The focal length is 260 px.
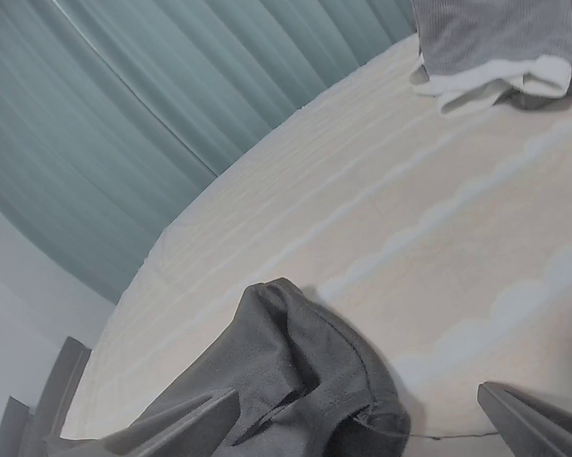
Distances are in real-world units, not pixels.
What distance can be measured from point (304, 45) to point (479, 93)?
4.203ft

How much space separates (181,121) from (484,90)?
1.537 metres

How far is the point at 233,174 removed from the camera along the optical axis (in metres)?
0.933

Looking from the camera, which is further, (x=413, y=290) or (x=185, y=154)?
(x=185, y=154)

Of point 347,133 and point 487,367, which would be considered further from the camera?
point 347,133

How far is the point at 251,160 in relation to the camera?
85.2 centimetres

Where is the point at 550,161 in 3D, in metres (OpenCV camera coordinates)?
(0.149, -0.046, 0.103)

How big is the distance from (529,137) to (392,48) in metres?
0.953

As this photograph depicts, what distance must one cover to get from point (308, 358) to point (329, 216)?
0.135 metres

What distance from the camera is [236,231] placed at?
40.3 cm

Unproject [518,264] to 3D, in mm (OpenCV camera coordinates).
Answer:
(101, 14, 85)

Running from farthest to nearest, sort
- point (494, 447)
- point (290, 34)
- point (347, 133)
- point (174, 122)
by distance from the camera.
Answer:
point (174, 122), point (290, 34), point (347, 133), point (494, 447)

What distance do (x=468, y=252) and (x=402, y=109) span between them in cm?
26.3

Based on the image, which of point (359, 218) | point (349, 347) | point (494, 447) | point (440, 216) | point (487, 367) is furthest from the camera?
point (359, 218)

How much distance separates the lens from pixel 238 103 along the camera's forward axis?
4.503 ft

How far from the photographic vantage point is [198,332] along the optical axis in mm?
269

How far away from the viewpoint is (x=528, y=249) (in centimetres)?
8.6

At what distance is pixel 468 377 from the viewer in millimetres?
73

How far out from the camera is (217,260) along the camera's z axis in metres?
0.373

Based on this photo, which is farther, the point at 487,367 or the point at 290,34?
the point at 290,34

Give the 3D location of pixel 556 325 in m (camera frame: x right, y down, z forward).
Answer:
(0.096, 0.034, 0.059)

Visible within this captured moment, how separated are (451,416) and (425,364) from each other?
0.96 inches

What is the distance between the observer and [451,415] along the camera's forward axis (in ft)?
0.222
